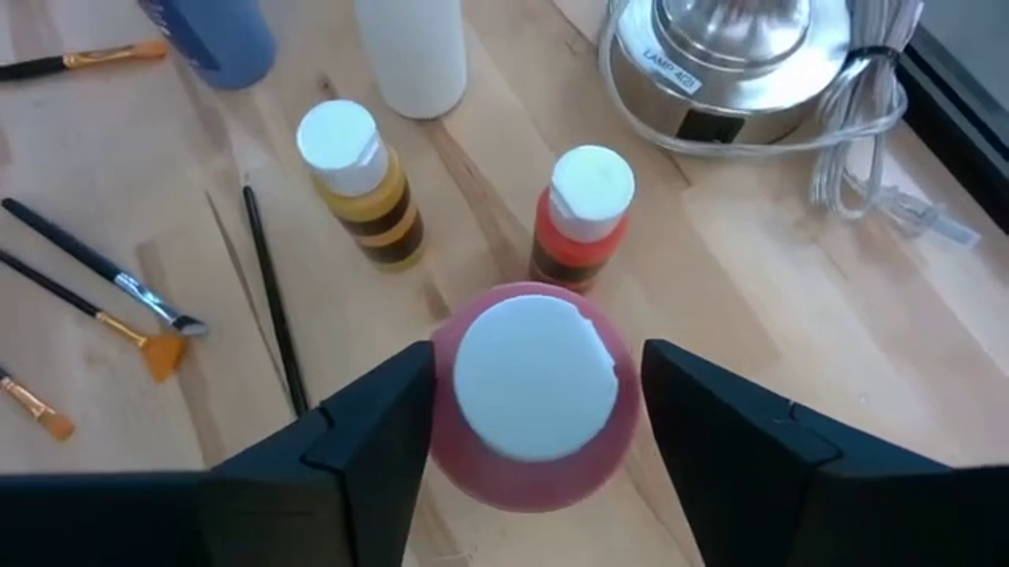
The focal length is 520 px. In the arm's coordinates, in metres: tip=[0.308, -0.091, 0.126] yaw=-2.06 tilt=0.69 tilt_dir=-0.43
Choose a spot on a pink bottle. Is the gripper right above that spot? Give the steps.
Pink bottle: pixel (533, 394)
Spot straight below the gripper: (551, 366)
Offset right in the picture ~ -0.004 m
Offset up in the picture ~ -0.007 m
Picture right, in the arm's axes = (cos(yaw), sin(yaw)) = (cos(-2.06), sin(-2.06)) = (-0.470, -0.883)
Picture up, in the arm's axes = (-sin(yaw), cos(yaw)) = (0.883, -0.470)
Move = offset right * picture right + offset up * picture up = -0.004 * (-0.470, -0.883) + (-0.007) * (0.883, -0.470) = (-0.004, 0.007) m
Goal = tip + move = (0.308, -0.091) + (-0.004, 0.007) = (0.304, -0.084) m
Length of the move = sqrt((-0.004)**2 + 0.007**2) = 0.008 m
Lined up (within 0.02 m)? 0.008 < 0.02, so yes
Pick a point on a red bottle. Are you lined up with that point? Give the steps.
Red bottle: pixel (584, 213)
Spot straight below the gripper: (551, 366)
Offset right in the picture ~ 0.013 m
Offset up in the picture ~ 0.054 m
Picture right, in the arm's axes = (cos(yaw), sin(yaw)) = (cos(-2.06), sin(-2.06)) = (-0.470, -0.883)
Picture up, in the arm's axes = (-sin(yaw), cos(yaw)) = (0.883, -0.470)
Move = offset right * picture right + offset up * picture up = 0.013 * (-0.470, -0.883) + 0.054 * (0.883, -0.470) = (0.042, -0.037) m
Goal = tip + move = (0.308, -0.091) + (0.042, -0.037) = (0.350, -0.128) m
Length of the move = sqrt(0.042**2 + (-0.037)**2) = 0.056 m
Lined up (within 0.02 m)? 0.056 >= 0.02, so no
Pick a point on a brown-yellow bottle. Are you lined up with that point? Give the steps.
Brown-yellow bottle: pixel (360, 177)
Spot straight below the gripper: (551, 366)
Offset right in the picture ~ -0.062 m
Offset up in the picture ~ 0.072 m
Picture right, in the arm's axes = (cos(yaw), sin(yaw)) = (cos(-2.06), sin(-2.06)) = (-0.470, -0.883)
Picture up, in the arm's axes = (-sin(yaw), cos(yaw)) = (0.883, -0.470)
Move = offset right * picture right + offset up * picture up = -0.062 * (-0.470, -0.883) + 0.072 * (0.883, -0.470) = (0.093, 0.021) m
Goal = tip + move = (0.308, -0.091) + (0.093, 0.021) = (0.401, -0.070) m
Length of the move = sqrt(0.093**2 + 0.021**2) = 0.095 m
Lined up (within 0.02 m)? 0.095 >= 0.02, so no
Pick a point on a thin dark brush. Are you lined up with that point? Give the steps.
Thin dark brush: pixel (271, 292)
Spot straight below the gripper: (551, 366)
Offset right in the picture ~ -0.133 m
Offset up in the picture ~ 0.058 m
Picture right, in the arm's axes = (cos(yaw), sin(yaw)) = (cos(-2.06), sin(-2.06)) = (-0.470, -0.883)
Picture up, in the arm's axes = (-sin(yaw), cos(yaw)) = (0.883, -0.470)
Move = offset right * picture right + offset up * picture up = -0.133 * (-0.470, -0.883) + 0.058 * (0.883, -0.470) = (0.114, 0.090) m
Goal = tip + move = (0.308, -0.091) + (0.114, 0.090) = (0.422, -0.001) m
Length of the move = sqrt(0.114**2 + 0.090**2) = 0.145 m
Lined up (within 0.02 m)? 0.145 >= 0.02, so no
